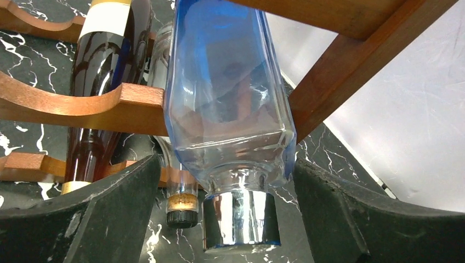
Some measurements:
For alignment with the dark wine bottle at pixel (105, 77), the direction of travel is left.
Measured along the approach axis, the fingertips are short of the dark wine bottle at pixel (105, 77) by 4.6 inches.
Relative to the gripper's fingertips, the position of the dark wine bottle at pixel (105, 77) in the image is higher.
